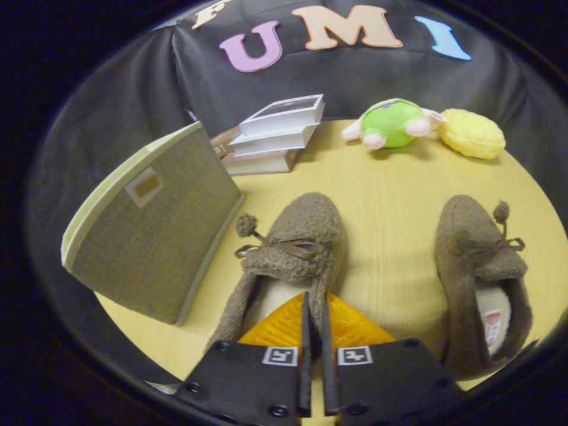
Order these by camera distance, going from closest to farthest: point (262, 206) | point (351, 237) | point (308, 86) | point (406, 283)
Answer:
point (406, 283)
point (351, 237)
point (262, 206)
point (308, 86)

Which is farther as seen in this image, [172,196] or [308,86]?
[308,86]

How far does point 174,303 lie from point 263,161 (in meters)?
0.32

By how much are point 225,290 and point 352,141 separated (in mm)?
419

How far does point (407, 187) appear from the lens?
0.847ft

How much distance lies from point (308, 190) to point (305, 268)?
202 millimetres

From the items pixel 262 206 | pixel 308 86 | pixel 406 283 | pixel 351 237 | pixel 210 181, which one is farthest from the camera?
pixel 308 86

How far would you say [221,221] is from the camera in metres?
0.30

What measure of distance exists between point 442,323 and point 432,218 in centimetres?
16.2

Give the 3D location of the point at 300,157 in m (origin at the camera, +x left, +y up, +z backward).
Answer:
(-0.034, 0.141, -0.411)

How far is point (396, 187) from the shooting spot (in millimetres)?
267

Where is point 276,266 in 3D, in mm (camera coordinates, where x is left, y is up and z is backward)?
(7, -48, -148)

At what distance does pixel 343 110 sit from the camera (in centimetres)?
63.5

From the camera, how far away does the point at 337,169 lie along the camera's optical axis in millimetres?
342

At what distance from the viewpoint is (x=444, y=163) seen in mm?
267

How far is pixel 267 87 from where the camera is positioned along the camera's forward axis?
0.65 meters

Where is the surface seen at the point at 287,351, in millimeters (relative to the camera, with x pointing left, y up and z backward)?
(2, -68, -63)

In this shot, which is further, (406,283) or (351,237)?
(351,237)

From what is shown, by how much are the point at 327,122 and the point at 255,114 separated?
23.2 centimetres

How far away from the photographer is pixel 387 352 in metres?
0.05

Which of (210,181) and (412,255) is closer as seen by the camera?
(412,255)

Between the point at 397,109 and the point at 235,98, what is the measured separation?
73.3 centimetres

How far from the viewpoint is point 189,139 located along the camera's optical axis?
22.1 centimetres
